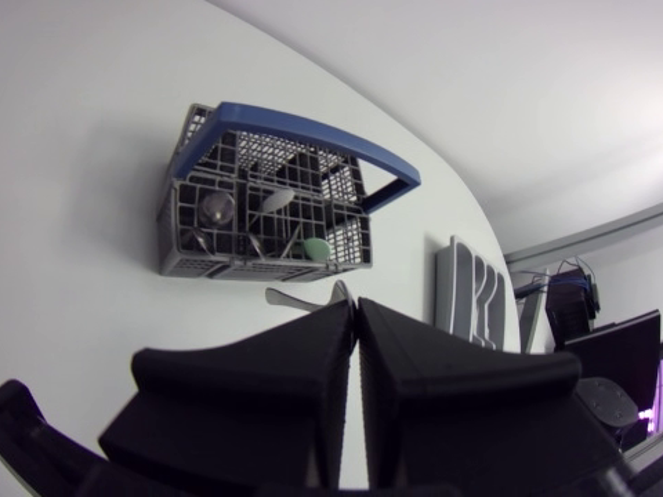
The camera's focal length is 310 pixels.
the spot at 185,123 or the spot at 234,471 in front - The spot at 234,471
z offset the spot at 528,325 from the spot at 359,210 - 0.74 m
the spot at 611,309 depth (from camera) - 1.44 m
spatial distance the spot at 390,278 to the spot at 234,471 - 0.53 m
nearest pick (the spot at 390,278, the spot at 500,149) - The spot at 390,278
